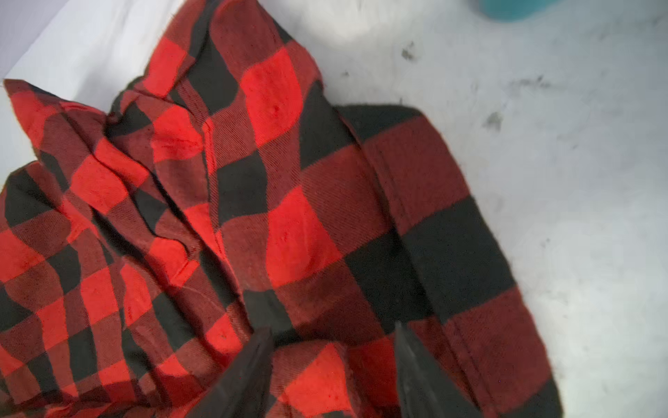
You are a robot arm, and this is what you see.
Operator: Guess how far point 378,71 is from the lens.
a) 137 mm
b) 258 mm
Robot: a)
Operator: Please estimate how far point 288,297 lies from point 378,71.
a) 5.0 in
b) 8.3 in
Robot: a)
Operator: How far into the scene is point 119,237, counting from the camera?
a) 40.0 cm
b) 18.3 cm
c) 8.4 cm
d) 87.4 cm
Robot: b)
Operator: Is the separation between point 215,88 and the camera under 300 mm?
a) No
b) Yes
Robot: b)
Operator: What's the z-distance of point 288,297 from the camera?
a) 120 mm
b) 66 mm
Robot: a)
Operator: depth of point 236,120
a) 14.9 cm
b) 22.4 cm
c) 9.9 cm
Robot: a)
